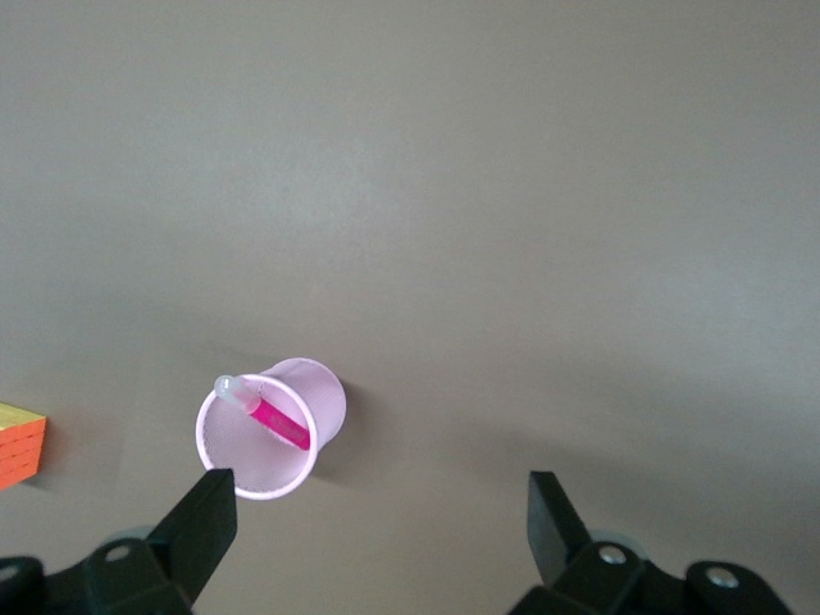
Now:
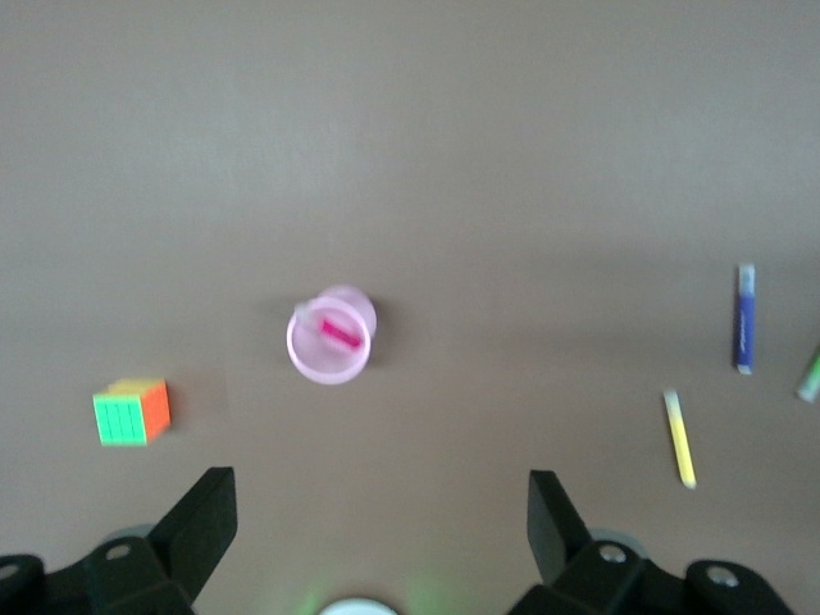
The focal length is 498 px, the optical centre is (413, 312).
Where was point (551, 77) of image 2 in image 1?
[668, 154]
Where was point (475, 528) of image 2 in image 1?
out of view
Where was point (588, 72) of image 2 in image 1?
[722, 160]
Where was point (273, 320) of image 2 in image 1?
[208, 375]
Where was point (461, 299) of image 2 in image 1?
[467, 420]
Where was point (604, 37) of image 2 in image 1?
[755, 119]
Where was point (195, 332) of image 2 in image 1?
[105, 361]
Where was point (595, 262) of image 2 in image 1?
[668, 421]
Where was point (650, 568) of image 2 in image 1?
on the gripper
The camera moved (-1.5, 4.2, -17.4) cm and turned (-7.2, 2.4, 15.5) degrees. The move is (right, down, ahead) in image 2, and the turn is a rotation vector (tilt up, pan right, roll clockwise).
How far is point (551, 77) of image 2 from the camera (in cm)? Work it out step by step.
Match in image 1: (668, 154)
Lens distortion: small
Corrected for the turn = (668, 154) rotated by (7.2, -2.4, -15.5) degrees = (595, 23)
Parallax in y = 23 − 77 = -54 px
Pixels from centre = 23 − 312 = -289 px
Depth = (focal length × move down − pixels from centre × move ahead) ÷ parallax = (498 × 4.2 − (-289) × (-17.4)) ÷ (-54) = (2091.6 − 5028.6) ÷ (-54) = -2937 ÷ (-54) = 54.4 cm
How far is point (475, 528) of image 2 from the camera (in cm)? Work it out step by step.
Match in image 1: out of view, so can't triangulate
Estimated depth ≈ 67.7 cm
